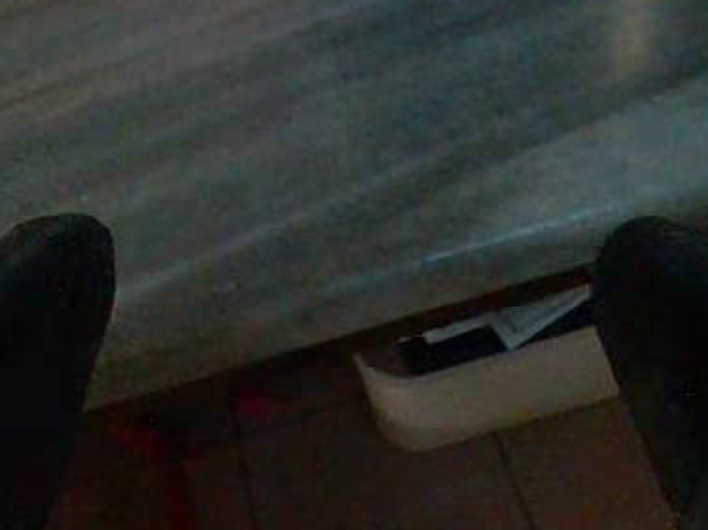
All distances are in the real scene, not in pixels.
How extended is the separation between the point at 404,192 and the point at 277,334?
0.036m

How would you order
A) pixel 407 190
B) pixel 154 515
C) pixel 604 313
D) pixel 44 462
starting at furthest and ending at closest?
pixel 154 515, pixel 407 190, pixel 604 313, pixel 44 462

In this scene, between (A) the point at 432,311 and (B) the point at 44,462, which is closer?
(B) the point at 44,462

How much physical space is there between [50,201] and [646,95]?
0.406 feet

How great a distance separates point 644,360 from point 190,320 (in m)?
0.081

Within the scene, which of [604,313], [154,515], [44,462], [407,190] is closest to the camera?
[44,462]

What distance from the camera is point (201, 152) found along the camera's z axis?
0.161 m

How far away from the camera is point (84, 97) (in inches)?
6.97

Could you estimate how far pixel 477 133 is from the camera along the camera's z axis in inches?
6.00

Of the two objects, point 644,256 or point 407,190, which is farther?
point 407,190

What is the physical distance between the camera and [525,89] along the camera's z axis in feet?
0.516

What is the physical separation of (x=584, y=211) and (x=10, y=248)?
98 millimetres

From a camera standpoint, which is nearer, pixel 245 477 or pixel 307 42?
pixel 307 42

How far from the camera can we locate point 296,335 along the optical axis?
0.143 metres

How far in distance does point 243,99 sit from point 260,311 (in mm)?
54

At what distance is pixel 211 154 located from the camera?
160 millimetres

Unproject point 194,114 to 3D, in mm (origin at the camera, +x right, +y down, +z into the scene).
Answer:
(-36, -33, 168)

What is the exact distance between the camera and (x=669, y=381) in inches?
3.36

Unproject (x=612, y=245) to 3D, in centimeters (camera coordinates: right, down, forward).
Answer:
(3.5, -0.3, 10.6)

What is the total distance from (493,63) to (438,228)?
0.144ft

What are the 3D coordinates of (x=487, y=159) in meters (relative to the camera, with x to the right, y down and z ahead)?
(0.025, -0.020, 0.149)

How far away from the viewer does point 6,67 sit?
0.188 metres

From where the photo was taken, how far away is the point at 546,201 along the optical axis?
5.59 inches
